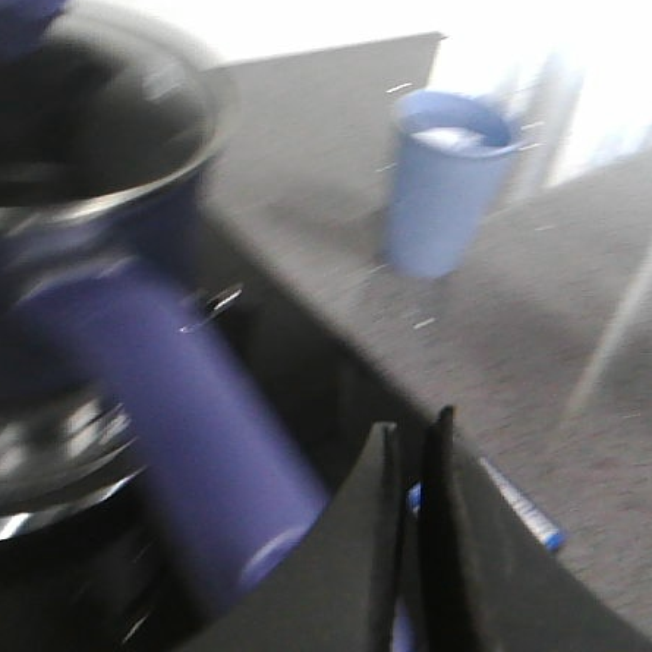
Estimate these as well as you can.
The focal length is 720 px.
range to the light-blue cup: 17.5 inches
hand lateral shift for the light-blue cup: right: 0.8 inches
